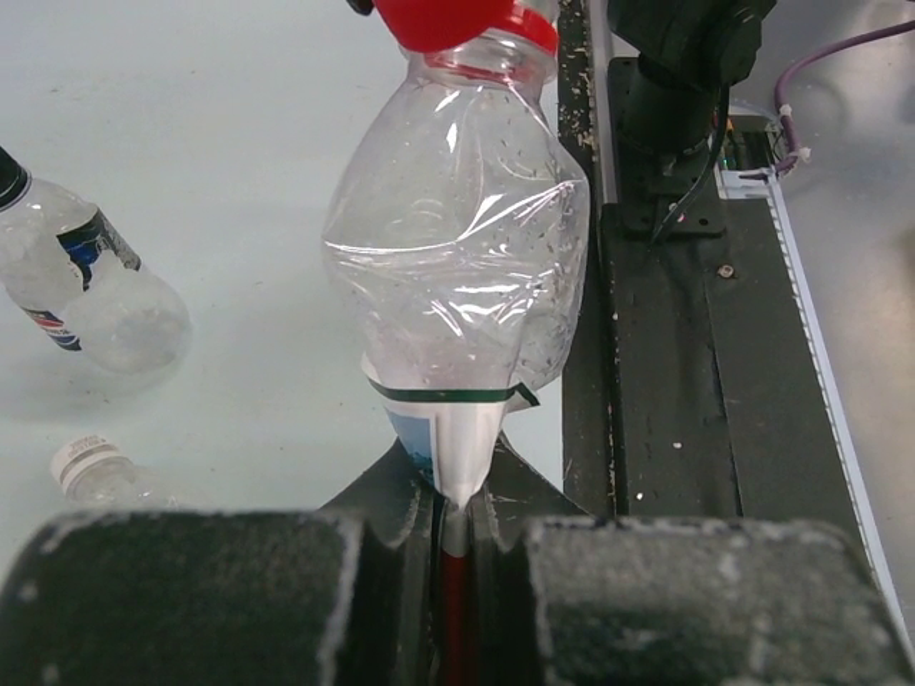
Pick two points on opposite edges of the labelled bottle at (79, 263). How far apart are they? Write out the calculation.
Real span ≈ 6.1 cm
Endpoints: (29, 314), (114, 229)
Apparent span = √((114 - 29)² + (314 - 229)²) = 120 px
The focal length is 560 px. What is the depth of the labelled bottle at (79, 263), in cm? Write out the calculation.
Depth = focal length · real span / apparent span = 560 · 6.1 / 120 = 28.5 cm
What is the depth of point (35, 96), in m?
0.506
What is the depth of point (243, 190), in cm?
43.5
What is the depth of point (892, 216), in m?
0.395
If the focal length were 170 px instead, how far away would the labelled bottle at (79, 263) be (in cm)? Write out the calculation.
Depth = focal length · real span / apparent span = 170 · 6.1 / 120 = 8.6 cm
